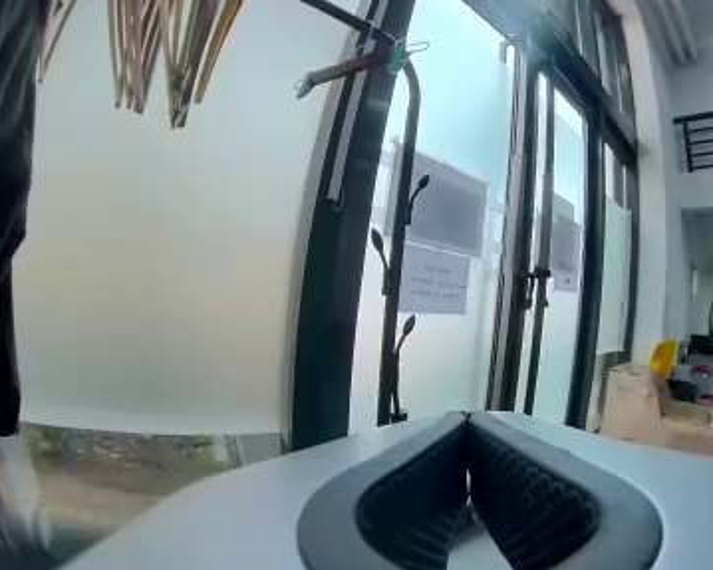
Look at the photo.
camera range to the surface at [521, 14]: 0.98 m
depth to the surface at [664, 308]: 1.52 m
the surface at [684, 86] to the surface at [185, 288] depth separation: 1.12 m
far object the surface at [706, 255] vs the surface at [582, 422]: the surface at [706, 255]
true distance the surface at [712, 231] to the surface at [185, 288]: 5.40 m
